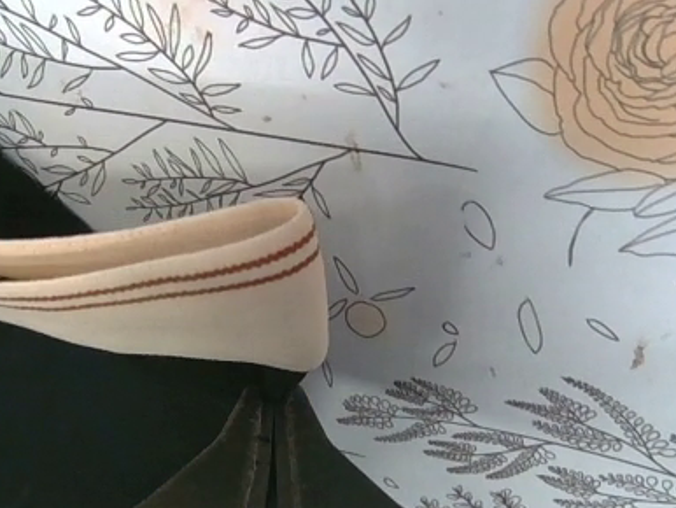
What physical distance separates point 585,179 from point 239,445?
0.254 ft

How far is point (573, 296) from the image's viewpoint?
0.455 feet

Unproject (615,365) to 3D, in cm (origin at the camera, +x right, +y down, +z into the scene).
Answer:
(5.6, 2.3, 14.3)

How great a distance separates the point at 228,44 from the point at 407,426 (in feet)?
0.310

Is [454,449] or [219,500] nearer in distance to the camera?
[219,500]

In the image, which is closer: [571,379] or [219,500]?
[219,500]

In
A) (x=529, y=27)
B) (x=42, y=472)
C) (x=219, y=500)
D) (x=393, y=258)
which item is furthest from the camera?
(x=42, y=472)

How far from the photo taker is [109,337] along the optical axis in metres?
0.115

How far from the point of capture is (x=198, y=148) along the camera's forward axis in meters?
0.146

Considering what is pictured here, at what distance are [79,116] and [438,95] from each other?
78 millimetres

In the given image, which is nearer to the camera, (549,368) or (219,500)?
(219,500)

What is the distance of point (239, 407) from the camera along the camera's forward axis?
124 mm

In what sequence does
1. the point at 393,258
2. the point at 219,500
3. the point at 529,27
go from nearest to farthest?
1. the point at 219,500
2. the point at 529,27
3. the point at 393,258

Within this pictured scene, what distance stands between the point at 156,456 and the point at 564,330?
0.354 feet

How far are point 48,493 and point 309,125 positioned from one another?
0.143 metres

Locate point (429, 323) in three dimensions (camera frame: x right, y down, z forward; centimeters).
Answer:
(2.0, 1.5, 15.0)

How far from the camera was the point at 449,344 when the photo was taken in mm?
151

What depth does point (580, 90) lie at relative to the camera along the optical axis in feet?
0.401

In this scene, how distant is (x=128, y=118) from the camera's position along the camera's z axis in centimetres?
14.7

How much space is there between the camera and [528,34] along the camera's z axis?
12.1 cm

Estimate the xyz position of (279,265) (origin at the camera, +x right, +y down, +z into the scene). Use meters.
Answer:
(-0.009, 0.002, 0.108)

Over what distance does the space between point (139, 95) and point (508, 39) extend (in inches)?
2.90

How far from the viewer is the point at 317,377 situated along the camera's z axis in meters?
0.164
